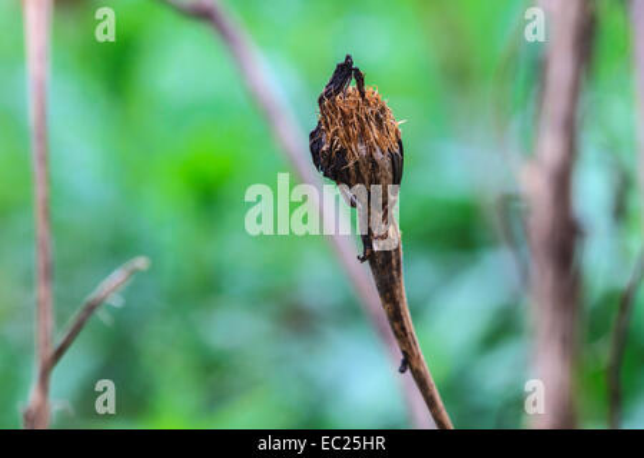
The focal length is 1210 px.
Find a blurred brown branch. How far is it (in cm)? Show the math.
Location: (79, 327)
Edges: (25, 425), (138, 256)
Size in pixels = √((138 − 25)² + (425 − 256)²) = 203 px
True size ≈ 5.3 cm
Depth = focal length × true size / size in pixels = 1210 × 5.3 / 203 = 31.6 cm
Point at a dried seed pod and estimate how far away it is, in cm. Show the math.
Location: (367, 168)
Edges: (338, 65), (438, 425)
Size in pixels = √((438 − 338)² + (425 − 65)²) = 374 px
True size ≈ 7.5 cm
Depth = focal length × true size / size in pixels = 1210 × 7.5 / 374 = 24.3 cm
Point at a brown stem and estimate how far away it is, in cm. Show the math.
Location: (405, 328)
Edges: (378, 251), (441, 428)
Size in pixels = √((441 − 378)² + (428 − 251)²) = 188 px
True size ≈ 3.9 cm
Depth = focal length × true size / size in pixels = 1210 × 3.9 / 188 = 25.1 cm
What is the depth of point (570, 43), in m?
0.42
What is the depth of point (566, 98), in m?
0.41
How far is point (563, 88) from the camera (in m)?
0.42
